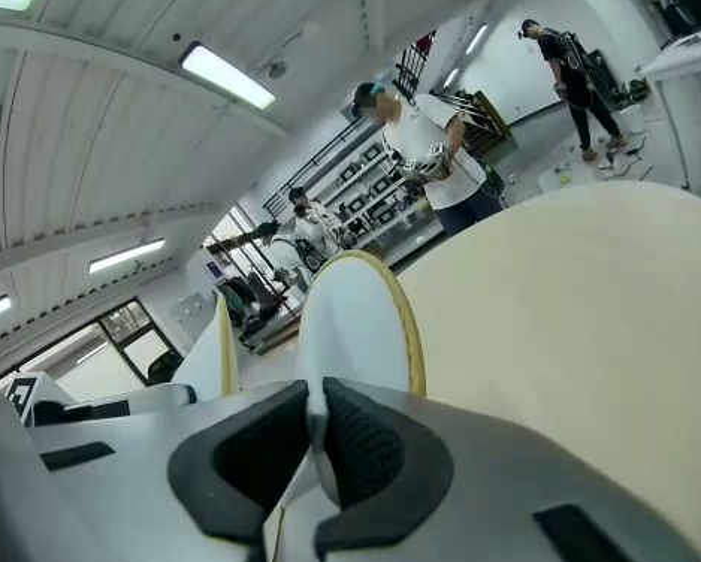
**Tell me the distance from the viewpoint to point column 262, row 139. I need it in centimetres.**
It's about 307.1 centimetres away.

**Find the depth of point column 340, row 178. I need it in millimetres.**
It's roughly 3144 millimetres from the lens.

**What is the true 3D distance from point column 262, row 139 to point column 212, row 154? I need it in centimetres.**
About 94.2 centimetres.

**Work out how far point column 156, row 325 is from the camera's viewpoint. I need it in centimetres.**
Point column 156, row 325 sits about 357.3 centimetres away.

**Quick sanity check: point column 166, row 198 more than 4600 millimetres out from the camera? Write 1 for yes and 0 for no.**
0

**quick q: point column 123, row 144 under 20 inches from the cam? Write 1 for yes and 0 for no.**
0

